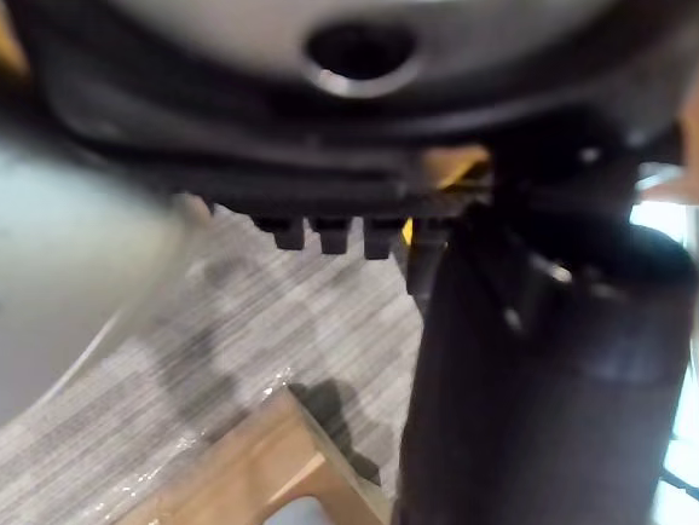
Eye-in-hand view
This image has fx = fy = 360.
Q: Depth estimate for the surface at (301,130), please. [cm] Leave out the unit.
A: 5.3
Q: how far away is the surface at (16,396) from the surface at (50,246)
[cm] Leave out the unit.
A: 4.6
Q: Distance from camera: which is greater, the surface at (41,74) or the surface at (344,211)?
A: surface at (344,211)
Q: Distance from camera: which is greater, the surface at (271,431) or the surface at (50,246)?
A: surface at (271,431)
Q: depth check: the surface at (438,290) beyond the surface at (16,396)?
A: No.
Q: Next, the distance between the surface at (438,290) and the surface at (344,211). [cm] Leave out the unit.
A: 3.4
Q: Measure the surface at (271,431) to the surface at (41,74), straight line. [cm] Leave out the unit.
A: 68.7
